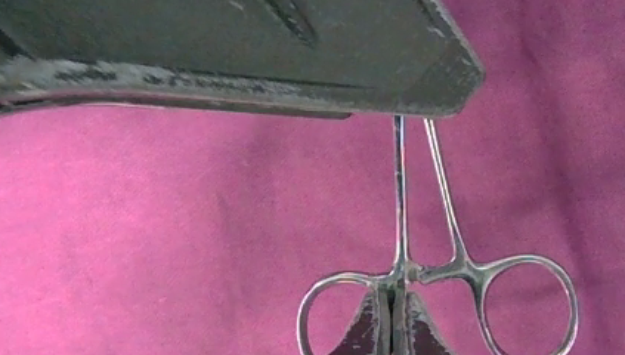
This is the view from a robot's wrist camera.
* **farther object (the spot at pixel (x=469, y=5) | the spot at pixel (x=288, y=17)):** The spot at pixel (x=469, y=5).
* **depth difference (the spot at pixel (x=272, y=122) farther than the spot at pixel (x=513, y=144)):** 35 mm.
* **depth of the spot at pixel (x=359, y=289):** 202 mm.
